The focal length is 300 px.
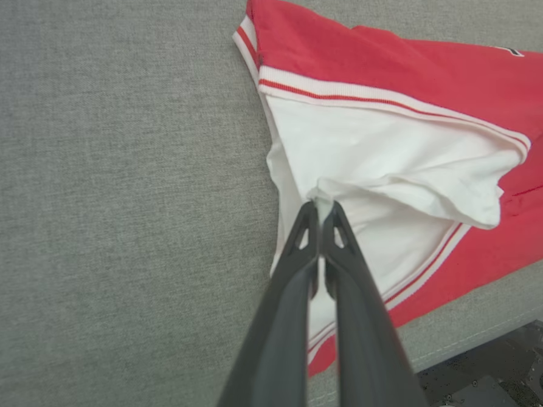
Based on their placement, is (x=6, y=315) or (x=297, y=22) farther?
(x=297, y=22)

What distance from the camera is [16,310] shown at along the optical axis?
0.441 feet

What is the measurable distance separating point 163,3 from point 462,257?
23.1 cm

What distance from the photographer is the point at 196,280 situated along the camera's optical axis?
0.147 m

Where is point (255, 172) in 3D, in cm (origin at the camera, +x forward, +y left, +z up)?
(15.8, 0.8, 1.6)

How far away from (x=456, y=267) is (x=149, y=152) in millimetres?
186

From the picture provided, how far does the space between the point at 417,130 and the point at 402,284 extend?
0.091 metres

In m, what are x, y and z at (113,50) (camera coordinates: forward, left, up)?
(0.155, 0.080, 0.078)

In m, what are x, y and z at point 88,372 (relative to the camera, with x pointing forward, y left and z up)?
(0.137, 0.078, -0.073)

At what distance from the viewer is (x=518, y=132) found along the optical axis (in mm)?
178

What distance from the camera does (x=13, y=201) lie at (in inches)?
5.45

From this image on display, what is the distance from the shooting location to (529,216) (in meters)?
0.185

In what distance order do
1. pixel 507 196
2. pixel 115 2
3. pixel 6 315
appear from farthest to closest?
pixel 507 196
pixel 115 2
pixel 6 315

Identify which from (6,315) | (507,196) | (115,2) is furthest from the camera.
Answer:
(507,196)

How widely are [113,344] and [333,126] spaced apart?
14.9 cm

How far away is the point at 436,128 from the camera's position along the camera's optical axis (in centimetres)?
16.9

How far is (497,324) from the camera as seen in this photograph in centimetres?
18.0

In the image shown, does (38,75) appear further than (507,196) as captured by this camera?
No

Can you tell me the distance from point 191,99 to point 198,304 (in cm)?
10.2

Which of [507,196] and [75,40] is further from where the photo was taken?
[507,196]

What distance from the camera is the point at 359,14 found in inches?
7.33

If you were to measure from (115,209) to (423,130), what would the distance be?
0.170m

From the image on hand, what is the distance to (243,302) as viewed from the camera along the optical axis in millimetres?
150
